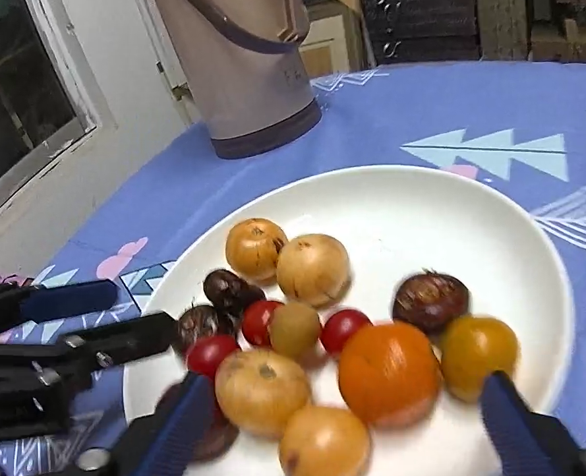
[request] Please tell me the depth of the spot at <559, 301> as seen from the camera. Reply in plain English.
[reply] Approximately 15.8 centimetres.
[request] Please tell me the depth of the spot at <193, 189> as seen from the camera. Reply in plain English.
[reply] Approximately 48.6 centimetres.
[request] Please tell me the depth of the spot at <308, 184> as seen from the camera. Reply in plain English.
[reply] Approximately 31.2 centimetres.
